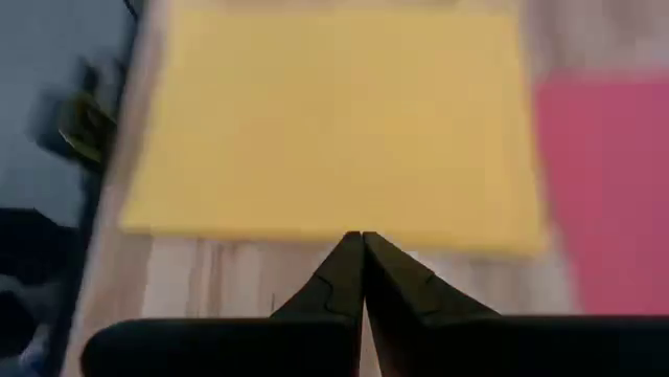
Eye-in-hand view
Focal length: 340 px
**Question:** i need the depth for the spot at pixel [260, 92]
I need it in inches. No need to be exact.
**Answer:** 12 inches

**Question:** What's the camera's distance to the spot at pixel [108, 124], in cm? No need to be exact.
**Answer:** 29 centimeters

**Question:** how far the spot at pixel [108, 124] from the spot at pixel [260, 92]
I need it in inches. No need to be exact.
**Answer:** 5 inches

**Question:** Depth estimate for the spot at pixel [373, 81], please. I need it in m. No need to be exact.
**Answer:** 0.31 meters

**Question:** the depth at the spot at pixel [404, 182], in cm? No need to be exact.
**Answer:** 27 centimeters

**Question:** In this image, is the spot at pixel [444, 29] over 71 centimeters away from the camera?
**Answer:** no

